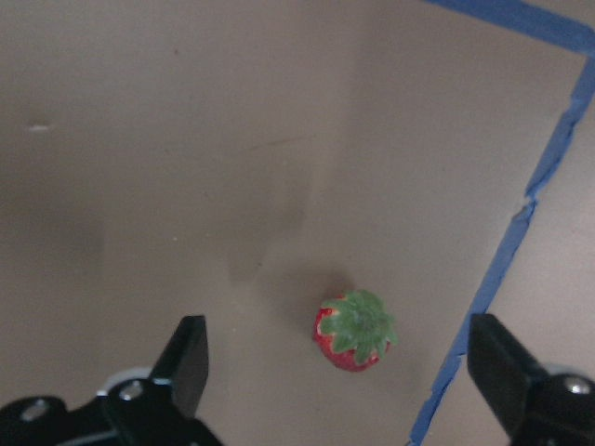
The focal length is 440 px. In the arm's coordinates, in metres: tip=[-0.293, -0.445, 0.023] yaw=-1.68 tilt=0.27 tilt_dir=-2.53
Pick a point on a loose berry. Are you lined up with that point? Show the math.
Loose berry: at (355, 331)
Spot straight below the gripper: (331, 314)
Gap right in the picture ≈ 0.009 m
Gap up in the picture ≈ -0.006 m
Picture right, in the arm's axes = (cos(yaw), sin(yaw)) = (cos(-1.68), sin(-1.68)) = (-0.109, -0.994)
Picture up, in the arm's axes = (-sin(yaw), cos(yaw)) = (0.994, -0.109)
Move = gap right × picture right + gap up × picture up = 0.009 × (-0.109, -0.994) + (-0.006) × (0.994, -0.109) = (-0.007, -0.008) m
New position = tip + move = (-0.293, -0.445) + (-0.007, -0.008) = (-0.300, -0.453) m
Length of the move = √((-0.007)² + (-0.008)²) = 0.011 m
Lined up (within 0.02 m)? 0.011 < 0.02, so yes
